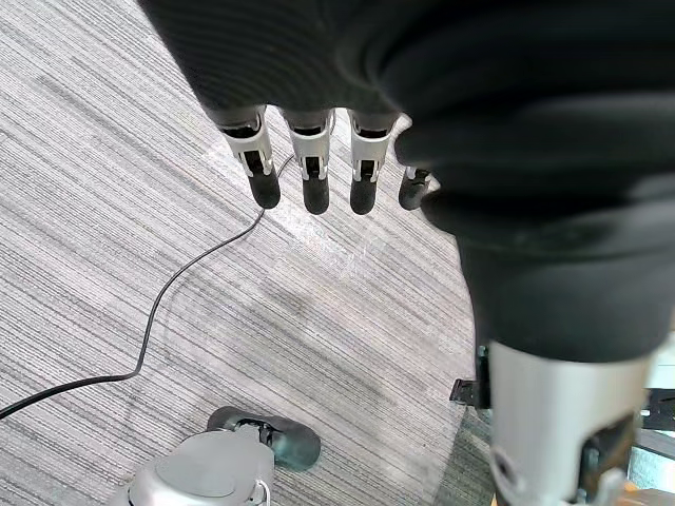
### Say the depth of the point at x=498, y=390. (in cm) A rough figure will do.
It's 7 cm away.

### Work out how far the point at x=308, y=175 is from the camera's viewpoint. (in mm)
The point at x=308, y=175 sits about 177 mm away.

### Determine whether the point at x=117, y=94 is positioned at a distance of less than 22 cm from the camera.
No

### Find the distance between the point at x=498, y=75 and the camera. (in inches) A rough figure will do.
Somewhere near 2 in.

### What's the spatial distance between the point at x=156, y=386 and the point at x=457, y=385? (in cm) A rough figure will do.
Looks like 53 cm.

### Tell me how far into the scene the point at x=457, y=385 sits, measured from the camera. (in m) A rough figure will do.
It's about 0.62 m away.

